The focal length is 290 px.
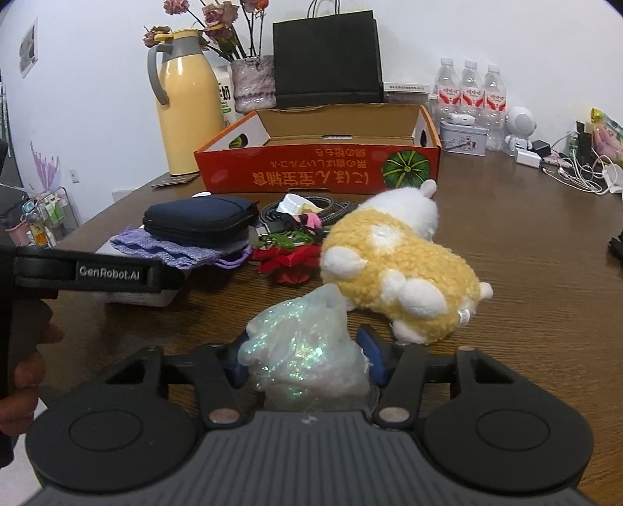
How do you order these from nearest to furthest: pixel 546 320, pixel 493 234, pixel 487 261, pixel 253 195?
pixel 546 320, pixel 487 261, pixel 493 234, pixel 253 195

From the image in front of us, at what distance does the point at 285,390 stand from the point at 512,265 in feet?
0.74

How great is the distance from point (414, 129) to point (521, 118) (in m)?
0.32

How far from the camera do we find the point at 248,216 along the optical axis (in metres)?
0.22

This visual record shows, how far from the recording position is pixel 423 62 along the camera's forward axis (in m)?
0.56

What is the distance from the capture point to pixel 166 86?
43.1cm

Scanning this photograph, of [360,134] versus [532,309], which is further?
[360,134]

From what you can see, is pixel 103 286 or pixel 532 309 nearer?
pixel 103 286

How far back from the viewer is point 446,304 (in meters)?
0.13

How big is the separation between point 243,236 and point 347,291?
0.302 feet

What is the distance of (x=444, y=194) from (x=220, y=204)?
28.3cm

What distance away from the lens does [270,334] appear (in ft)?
0.34

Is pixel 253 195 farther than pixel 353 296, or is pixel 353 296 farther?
pixel 253 195

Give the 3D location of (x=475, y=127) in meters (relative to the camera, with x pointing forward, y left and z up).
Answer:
(0.505, -0.355, 0.285)

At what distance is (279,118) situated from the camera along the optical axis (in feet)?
1.73

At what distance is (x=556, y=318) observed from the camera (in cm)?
15.6

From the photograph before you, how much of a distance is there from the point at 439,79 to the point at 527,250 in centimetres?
55.4

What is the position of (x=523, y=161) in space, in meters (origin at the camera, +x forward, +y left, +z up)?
(0.485, -0.465, 0.217)

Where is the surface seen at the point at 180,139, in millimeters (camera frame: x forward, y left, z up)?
(494, 256, 238)

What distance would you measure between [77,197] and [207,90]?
1412 millimetres

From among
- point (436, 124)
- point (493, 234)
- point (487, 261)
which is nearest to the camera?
point (487, 261)

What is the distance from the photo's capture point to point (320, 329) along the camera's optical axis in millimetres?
102

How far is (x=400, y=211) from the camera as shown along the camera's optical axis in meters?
0.19
